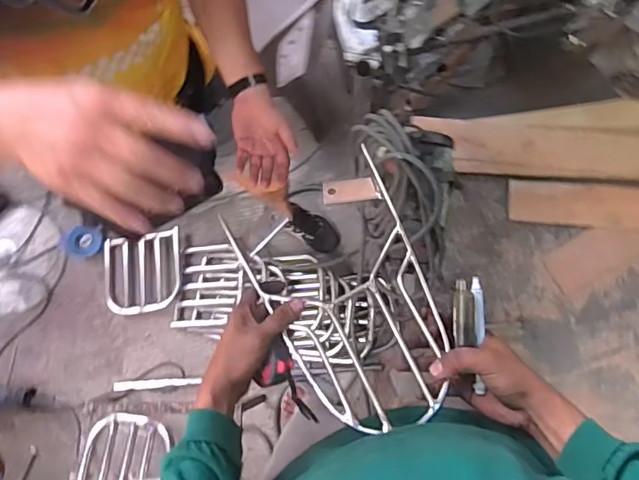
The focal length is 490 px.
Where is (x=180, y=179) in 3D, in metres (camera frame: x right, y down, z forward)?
(-0.106, -0.048, 0.386)

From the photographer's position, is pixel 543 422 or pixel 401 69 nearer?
pixel 543 422

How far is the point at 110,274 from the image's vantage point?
64.03 inches

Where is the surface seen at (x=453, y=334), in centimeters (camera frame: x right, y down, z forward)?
(15.2, 10.3, 55.6)

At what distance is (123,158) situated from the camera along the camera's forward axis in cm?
37.1

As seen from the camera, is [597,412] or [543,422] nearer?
[543,422]

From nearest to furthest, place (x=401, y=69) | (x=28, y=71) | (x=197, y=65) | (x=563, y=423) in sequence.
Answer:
(x=563, y=423) < (x=28, y=71) < (x=197, y=65) < (x=401, y=69)

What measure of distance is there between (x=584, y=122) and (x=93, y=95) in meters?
1.661

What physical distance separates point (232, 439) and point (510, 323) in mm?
1222

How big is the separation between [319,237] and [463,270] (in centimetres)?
47.2

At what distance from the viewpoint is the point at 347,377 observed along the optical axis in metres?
1.534

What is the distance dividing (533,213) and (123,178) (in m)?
1.555

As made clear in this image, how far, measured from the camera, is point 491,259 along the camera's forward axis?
5.150 feet

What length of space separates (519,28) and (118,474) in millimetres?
1454

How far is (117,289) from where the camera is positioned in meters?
1.624

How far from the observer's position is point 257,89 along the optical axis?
78.4 cm

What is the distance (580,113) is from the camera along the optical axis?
1.603 meters

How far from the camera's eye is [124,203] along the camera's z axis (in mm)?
389

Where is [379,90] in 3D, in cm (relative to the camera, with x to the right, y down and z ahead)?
(16.6, -41.0, 129.9)

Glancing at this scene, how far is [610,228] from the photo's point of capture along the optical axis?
60.42 inches

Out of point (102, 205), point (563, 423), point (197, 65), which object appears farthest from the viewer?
point (197, 65)

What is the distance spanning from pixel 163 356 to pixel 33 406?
37.8 cm

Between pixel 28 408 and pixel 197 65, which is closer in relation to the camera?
pixel 197 65
